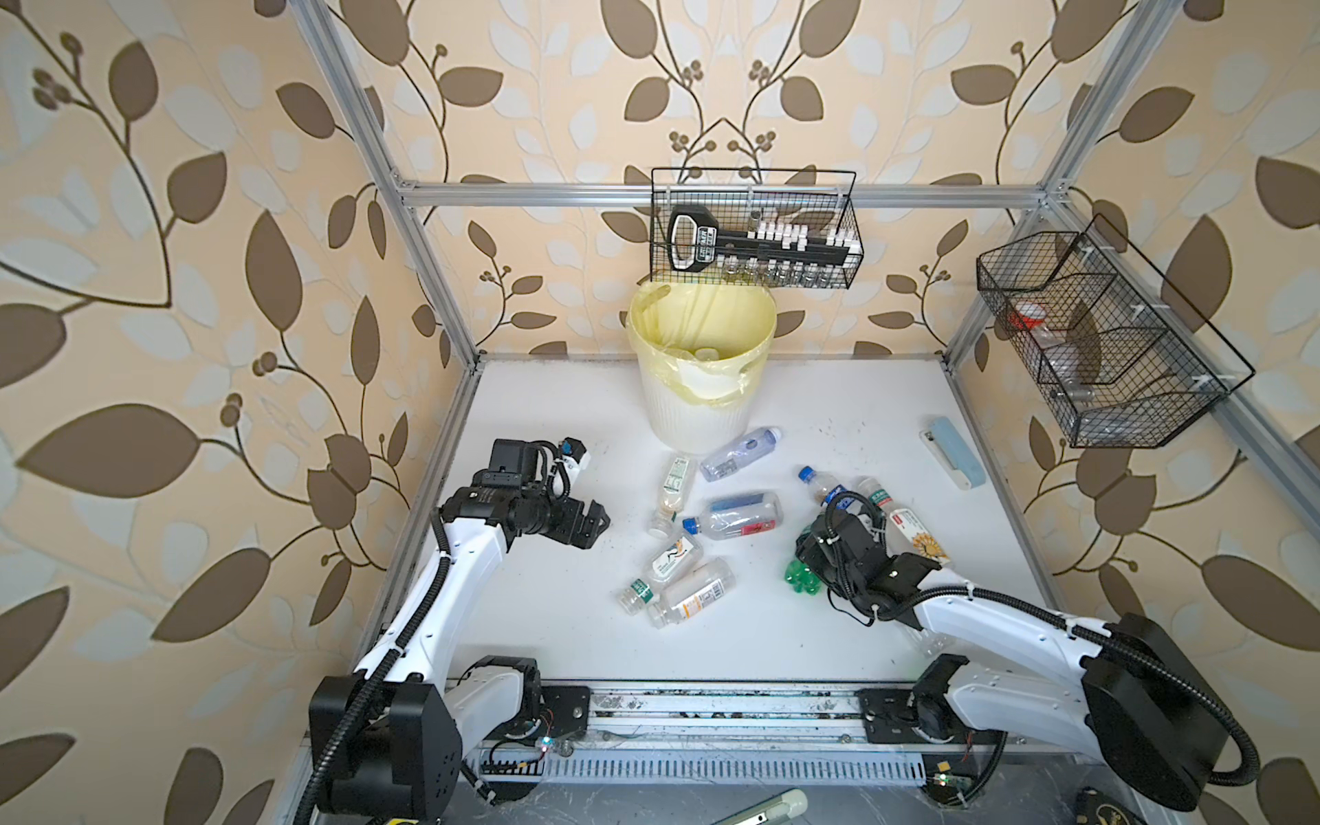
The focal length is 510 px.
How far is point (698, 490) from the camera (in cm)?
100.2
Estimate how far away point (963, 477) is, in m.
0.97
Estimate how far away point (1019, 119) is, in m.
0.84
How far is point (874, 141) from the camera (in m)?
0.87
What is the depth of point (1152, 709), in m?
0.41
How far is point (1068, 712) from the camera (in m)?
0.51
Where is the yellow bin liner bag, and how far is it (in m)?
(709, 343), 1.083 m
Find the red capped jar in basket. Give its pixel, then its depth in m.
(1030, 315), 0.820 m
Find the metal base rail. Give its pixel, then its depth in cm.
(599, 713), 76.1 cm
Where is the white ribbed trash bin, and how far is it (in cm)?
(694, 404), 88.0 cm
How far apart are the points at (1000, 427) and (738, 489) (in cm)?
63.6
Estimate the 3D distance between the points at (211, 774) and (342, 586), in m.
0.26
